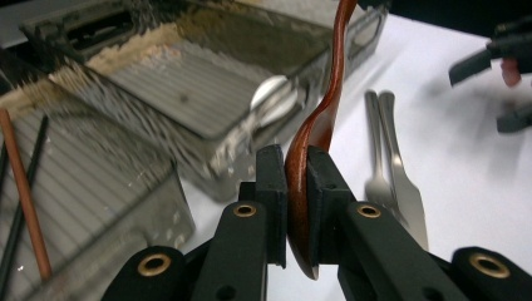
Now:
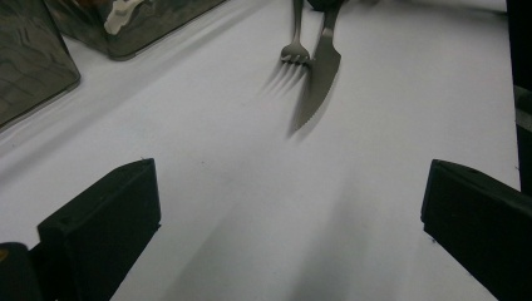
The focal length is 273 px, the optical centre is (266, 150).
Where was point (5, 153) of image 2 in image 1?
out of view
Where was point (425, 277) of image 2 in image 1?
out of view
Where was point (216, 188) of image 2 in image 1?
out of view
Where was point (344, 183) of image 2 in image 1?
out of view
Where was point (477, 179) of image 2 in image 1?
on the gripper
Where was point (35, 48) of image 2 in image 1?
[173, 227]
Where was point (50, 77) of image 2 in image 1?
[177, 239]
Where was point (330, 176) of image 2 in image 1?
out of view
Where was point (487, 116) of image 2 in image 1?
out of view
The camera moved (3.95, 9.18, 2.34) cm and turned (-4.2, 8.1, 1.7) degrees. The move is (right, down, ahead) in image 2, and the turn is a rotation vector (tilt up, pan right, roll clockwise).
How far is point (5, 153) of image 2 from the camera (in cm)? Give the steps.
Same point in image 1: out of view, so can't triangulate
Depth by eye ≈ 14.0 cm
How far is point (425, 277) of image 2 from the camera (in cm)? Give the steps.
Same point in image 1: out of view, so can't triangulate
Depth by eye ≈ 12.8 cm
